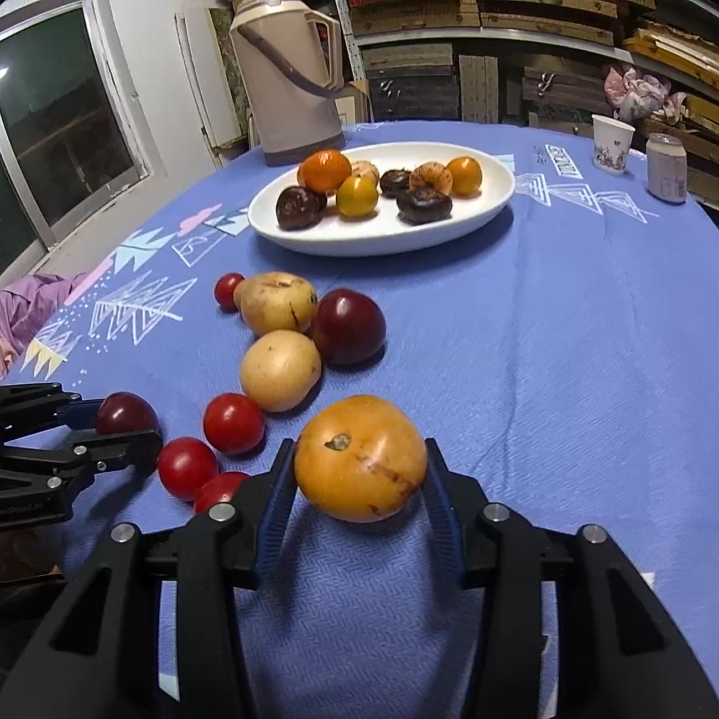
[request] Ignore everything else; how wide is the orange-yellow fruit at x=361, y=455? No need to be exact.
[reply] 4 centimetres
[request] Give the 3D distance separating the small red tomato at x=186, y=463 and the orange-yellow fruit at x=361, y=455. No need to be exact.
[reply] 9 centimetres
